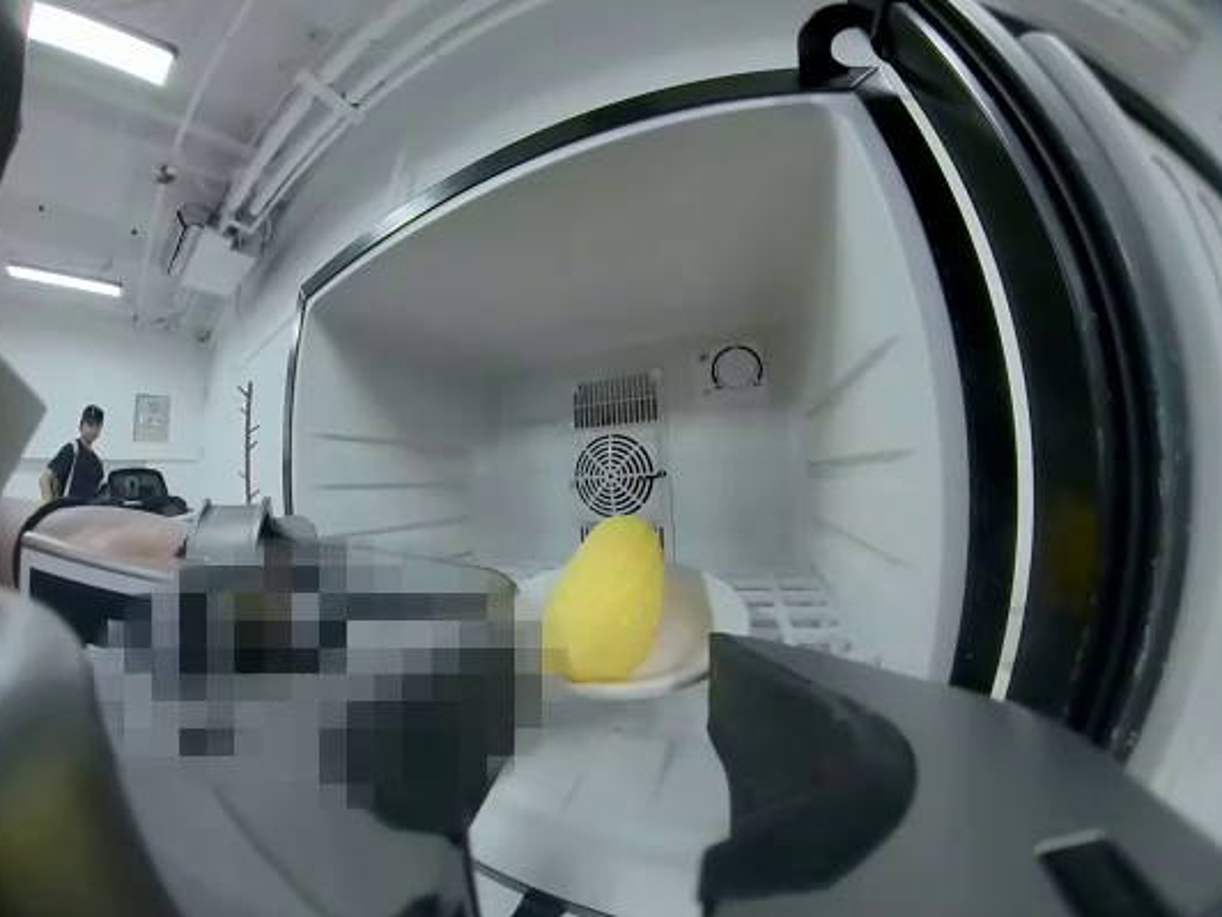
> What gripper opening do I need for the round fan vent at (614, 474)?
7.9 cm
